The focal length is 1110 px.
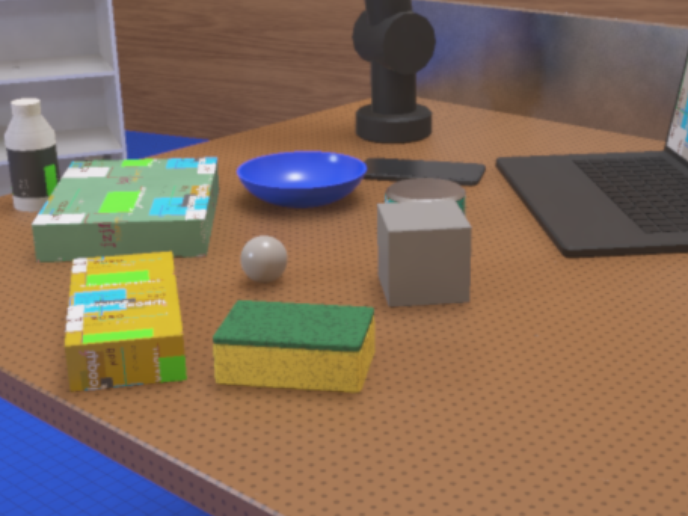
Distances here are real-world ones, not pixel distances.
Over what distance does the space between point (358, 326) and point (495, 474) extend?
0.574 ft

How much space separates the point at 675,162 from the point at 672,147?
32 millimetres

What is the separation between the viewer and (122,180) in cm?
120.0

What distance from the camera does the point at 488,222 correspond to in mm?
1170

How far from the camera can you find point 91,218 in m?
1.08

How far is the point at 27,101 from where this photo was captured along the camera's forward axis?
3.984 ft

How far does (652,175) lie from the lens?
1273mm

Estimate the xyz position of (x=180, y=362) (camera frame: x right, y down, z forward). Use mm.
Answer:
(-123, 79, 836)

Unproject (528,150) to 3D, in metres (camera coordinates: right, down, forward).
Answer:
(0.239, -0.139, 1.433)

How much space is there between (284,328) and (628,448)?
10.45 inches

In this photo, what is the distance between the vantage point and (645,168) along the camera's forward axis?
1305mm

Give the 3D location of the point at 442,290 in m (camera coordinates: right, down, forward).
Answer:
(0.086, 0.028, 0.964)

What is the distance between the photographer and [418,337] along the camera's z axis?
906 mm

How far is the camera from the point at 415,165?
1347 mm

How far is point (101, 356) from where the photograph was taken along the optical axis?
2.698 ft

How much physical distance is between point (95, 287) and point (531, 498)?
1.371ft
